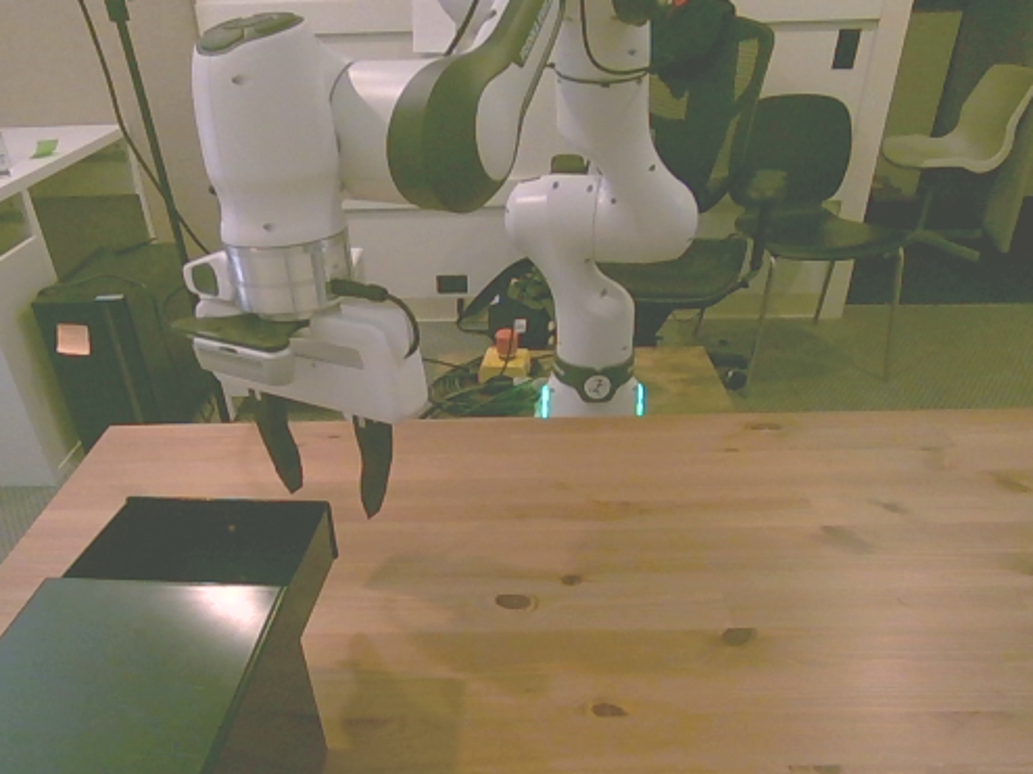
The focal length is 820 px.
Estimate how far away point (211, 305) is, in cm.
60.8
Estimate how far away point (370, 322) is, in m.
0.544
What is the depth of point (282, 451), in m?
0.676
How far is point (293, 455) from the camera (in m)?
0.688
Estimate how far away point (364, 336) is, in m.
0.550
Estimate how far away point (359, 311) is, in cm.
55.8
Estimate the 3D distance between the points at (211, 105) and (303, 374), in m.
0.186
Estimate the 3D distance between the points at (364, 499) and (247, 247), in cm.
20.6
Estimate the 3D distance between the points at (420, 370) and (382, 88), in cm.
18.5
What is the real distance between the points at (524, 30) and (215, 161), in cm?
23.6
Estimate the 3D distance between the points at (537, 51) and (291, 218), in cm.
23.0
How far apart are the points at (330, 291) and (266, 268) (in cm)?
4.5
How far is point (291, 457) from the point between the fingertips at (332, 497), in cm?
4.9
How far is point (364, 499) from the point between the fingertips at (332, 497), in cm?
5.1
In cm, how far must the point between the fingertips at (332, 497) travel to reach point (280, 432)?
6.8
